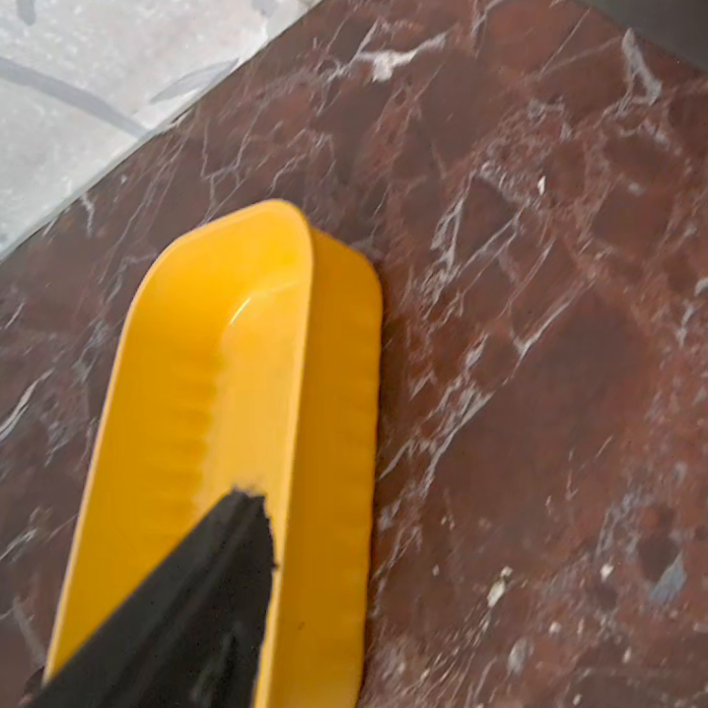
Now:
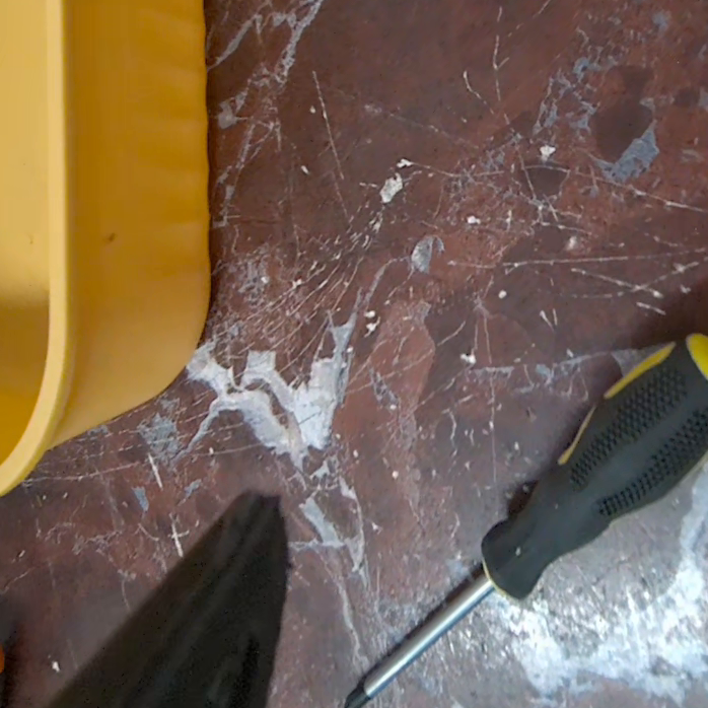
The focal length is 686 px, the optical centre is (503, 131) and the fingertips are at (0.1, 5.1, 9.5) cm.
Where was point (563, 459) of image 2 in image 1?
out of view
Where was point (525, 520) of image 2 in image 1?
out of view
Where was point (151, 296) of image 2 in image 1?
[322, 679]
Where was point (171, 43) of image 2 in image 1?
[354, 466]
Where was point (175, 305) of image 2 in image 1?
[337, 688]
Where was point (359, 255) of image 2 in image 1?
[471, 651]
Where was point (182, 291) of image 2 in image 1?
[342, 675]
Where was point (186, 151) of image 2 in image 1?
[355, 552]
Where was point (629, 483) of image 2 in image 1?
out of view
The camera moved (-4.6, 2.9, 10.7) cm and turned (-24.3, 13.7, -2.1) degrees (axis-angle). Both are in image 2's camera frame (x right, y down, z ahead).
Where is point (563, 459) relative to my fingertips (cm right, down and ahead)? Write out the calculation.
Match in image 1: out of view, so can't triangulate
Depth: about 17.9 cm
Right of the camera: about 1.6 cm
Down from the camera: about 8.0 cm
From the fingertips = (right, down, depth) - fingertips = (1.6, 8.0, 17.9) - (0.1, 5.1, 9.5) = (1.5, 2.9, 8.4) cm
If I closed now, would that point be between the fingertips? no
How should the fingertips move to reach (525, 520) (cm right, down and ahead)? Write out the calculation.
Match in image 1: out of view, so can't triangulate
Depth: about 17.9 cm
Right of the camera: about 0.6 cm
Down from the camera: about 9.5 cm
From the fingertips = (right, down, depth) - fingertips = (0.6, 9.5, 17.9) - (0.1, 5.1, 9.5) = (0.5, 4.4, 8.4) cm
If I closed now, would that point be between the fingertips? no
